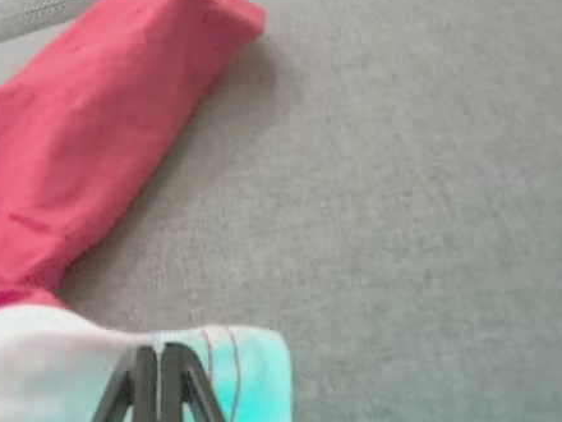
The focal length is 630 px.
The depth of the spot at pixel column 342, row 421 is 0.143 m.
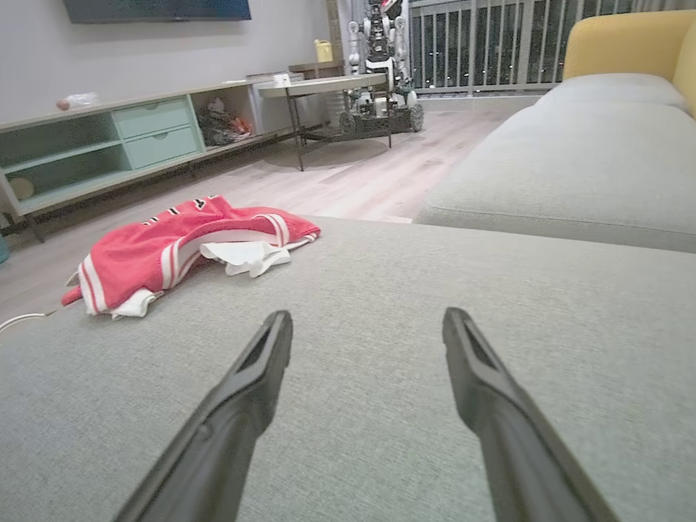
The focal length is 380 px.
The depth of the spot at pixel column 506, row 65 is 3.667 m.
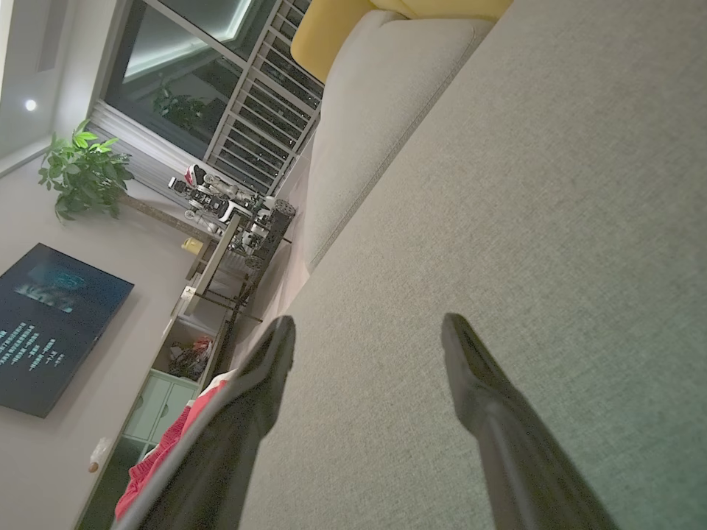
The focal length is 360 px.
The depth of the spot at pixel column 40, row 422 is 2.076 m.
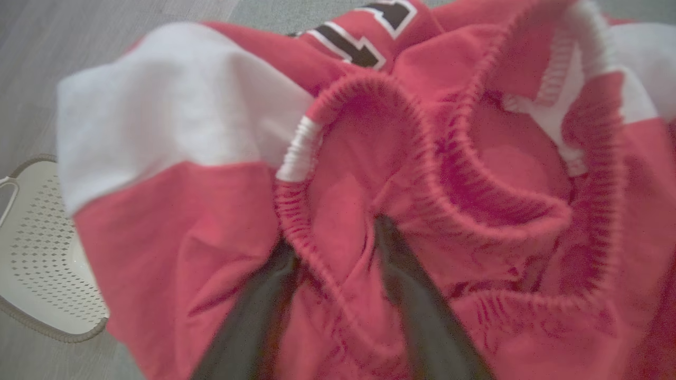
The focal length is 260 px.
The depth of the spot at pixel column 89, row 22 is 0.681 m.
